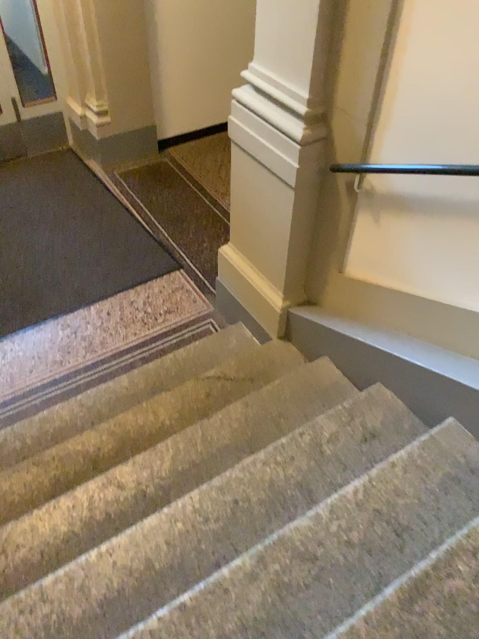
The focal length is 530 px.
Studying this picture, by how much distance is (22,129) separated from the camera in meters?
4.52

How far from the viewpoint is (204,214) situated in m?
4.15

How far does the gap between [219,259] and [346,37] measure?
1395 millimetres

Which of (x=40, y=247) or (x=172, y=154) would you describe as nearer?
(x=40, y=247)

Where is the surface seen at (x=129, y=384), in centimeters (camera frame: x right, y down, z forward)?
(-58, 38, 280)

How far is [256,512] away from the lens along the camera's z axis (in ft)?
6.07

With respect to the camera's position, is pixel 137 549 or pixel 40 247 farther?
pixel 40 247

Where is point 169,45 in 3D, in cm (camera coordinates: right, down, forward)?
(-56, -217, 429)

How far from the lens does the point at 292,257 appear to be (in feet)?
8.26

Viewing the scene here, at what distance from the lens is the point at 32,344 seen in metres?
3.14

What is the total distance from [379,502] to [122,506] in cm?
95

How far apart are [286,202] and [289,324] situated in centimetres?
68

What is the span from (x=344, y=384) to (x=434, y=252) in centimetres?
77

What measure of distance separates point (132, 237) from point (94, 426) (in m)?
1.76

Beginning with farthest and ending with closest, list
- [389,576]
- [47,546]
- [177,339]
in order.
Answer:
[177,339] → [47,546] → [389,576]

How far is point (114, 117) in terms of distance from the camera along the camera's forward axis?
14.3 feet

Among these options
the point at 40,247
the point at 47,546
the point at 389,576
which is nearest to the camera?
the point at 389,576

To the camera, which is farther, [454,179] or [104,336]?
[104,336]

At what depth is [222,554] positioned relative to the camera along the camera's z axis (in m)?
1.74

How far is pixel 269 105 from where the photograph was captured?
2229 millimetres

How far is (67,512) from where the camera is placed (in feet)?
6.53

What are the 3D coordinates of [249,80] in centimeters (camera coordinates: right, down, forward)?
(5, -102, 231)

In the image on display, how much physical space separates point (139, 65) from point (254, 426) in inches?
127
